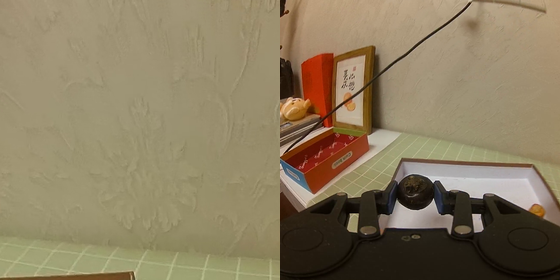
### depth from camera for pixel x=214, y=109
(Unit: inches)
17.0 inches

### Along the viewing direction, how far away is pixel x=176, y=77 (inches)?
17.2 inches

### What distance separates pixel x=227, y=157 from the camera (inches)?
17.3 inches

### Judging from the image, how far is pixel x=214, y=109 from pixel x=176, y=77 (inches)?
2.2 inches

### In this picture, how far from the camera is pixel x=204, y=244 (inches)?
18.6 inches

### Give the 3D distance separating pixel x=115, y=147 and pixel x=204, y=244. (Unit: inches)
6.5 inches

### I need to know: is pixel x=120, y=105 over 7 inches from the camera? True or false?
true

